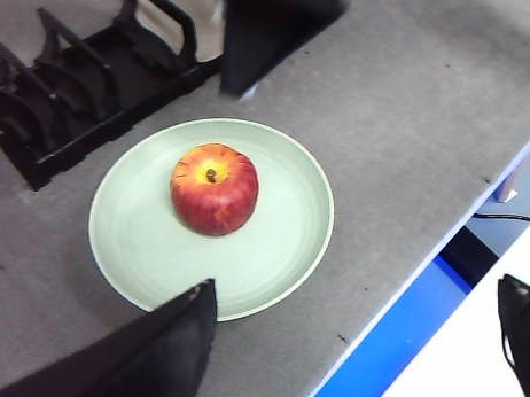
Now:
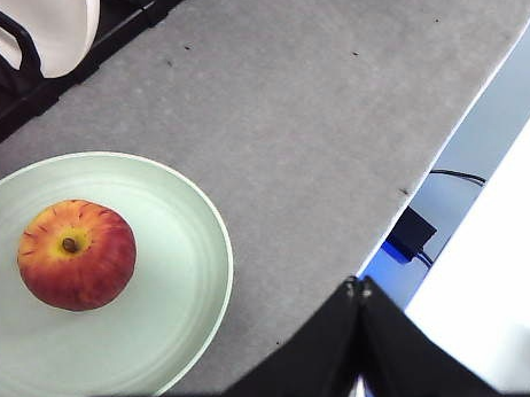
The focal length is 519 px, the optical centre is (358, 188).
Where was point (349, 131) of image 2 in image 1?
[439, 126]
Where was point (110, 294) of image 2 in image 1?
[237, 220]
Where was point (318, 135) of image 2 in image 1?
[411, 127]
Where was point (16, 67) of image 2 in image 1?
[177, 53]
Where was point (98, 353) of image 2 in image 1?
[218, 274]
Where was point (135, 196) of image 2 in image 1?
[258, 158]
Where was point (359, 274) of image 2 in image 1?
[441, 244]
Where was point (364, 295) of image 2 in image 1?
on the gripper
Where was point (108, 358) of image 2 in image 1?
[226, 279]
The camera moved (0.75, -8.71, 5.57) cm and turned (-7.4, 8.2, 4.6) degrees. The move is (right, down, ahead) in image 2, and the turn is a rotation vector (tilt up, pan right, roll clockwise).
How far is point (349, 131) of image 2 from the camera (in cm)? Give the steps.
Same point in image 1: (439, 126)
Lens distortion: small
Corrected for the turn = (439, 126) rotated by (7.4, -8.2, -4.6) degrees = (357, 54)
Disparity in y = 54 - 131 = -77 px
Pixels from centre = 54 - 188 = -134 px
Depth = (focal length · move down - pixels from centre · move ahead) / disparity = (519 · (-8.71) - (-134) · 5.57) / (-77) = (-4520.49 - (-746.38)) / (-77) = -3774.11 / (-77) = 49.0 cm
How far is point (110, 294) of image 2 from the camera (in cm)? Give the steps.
Same point in image 1: (237, 220)
Lens distortion: small
Corrected for the turn = (237, 220) rotated by (7.4, -8.2, -4.6) degrees = (156, 166)
Disparity in y = 166 - 294 = -128 px
Pixels from centre = 166 - 188 = -22 px
Depth = (focal length · move down - pixels from centre · move ahead) / disparity = (519 · (-8.71) - (-22) · 5.57) / (-128) = (-4520.49 - (-122.54)) / (-128) = -4397.95 / (-128) = 34.4 cm
